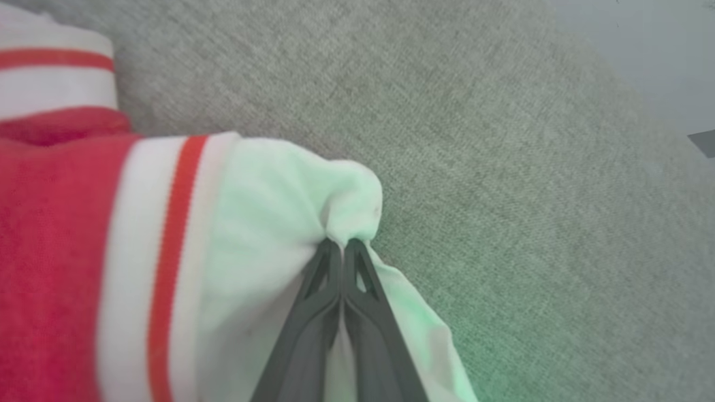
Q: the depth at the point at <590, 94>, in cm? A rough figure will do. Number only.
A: 14
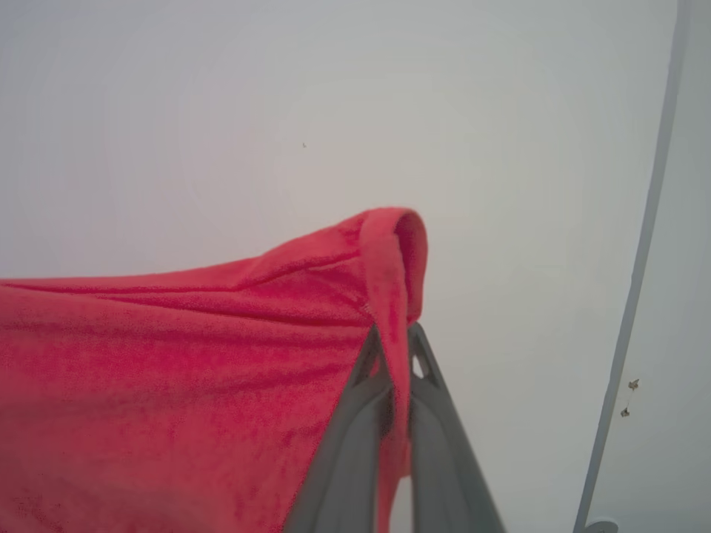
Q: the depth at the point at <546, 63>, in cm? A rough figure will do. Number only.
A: 32
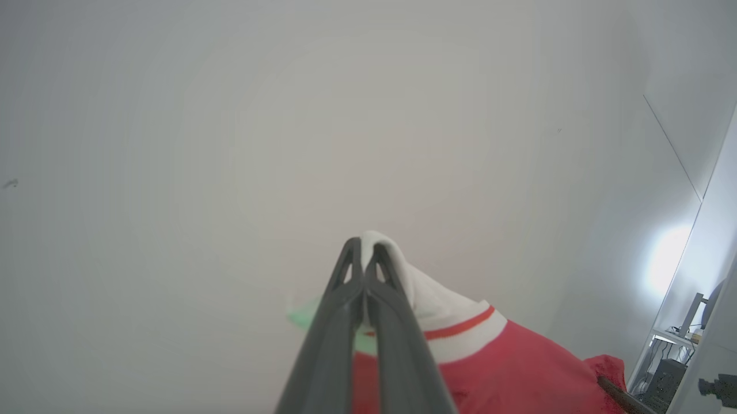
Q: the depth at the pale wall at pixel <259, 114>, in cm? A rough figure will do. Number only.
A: 23
